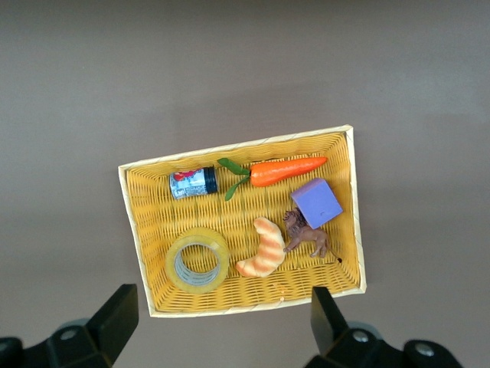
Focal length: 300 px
If some code reports x(the croissant) > x(the tape) for this photo, which way across the image, left or right, does its x-axis run?
a. right
b. left
Answer:
a
Quick one: tapping the tape to move it farther from the croissant. right or left side, as seen in the image?
a. left
b. right
Answer:
b
